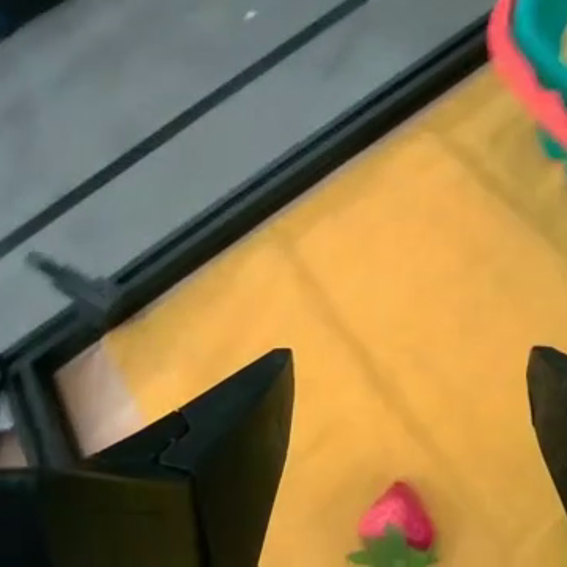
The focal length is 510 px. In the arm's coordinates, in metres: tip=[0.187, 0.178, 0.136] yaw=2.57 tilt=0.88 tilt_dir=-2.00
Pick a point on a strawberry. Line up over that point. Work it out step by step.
Strawberry: at (396, 517)
Spot straight below the gripper: (432, 484)
Error right in the picture: about -0.015 m
Error up in the picture: about -0.016 m
Picture right, in the arm's axes = (cos(yaw), sin(yaw)) = (cos(2.57), sin(2.57)) = (-0.841, 0.541)
Picture up, in the arm's axes = (-sin(yaw), cos(yaw)) = (-0.541, -0.841)
Move = error right * picture right + error up * picture up = -0.015 * (-0.841, 0.541) + (-0.016) * (-0.541, -0.841) = (0.021, 0.005) m
Target = tip + move = (0.187, 0.178) + (0.021, 0.005) = (0.208, 0.183) m
Distance to move = sqrt(0.021^2 + 0.005^2) = 0.022 m
Lined up already (within 0.02 m)? 0.022 >= 0.02, so no
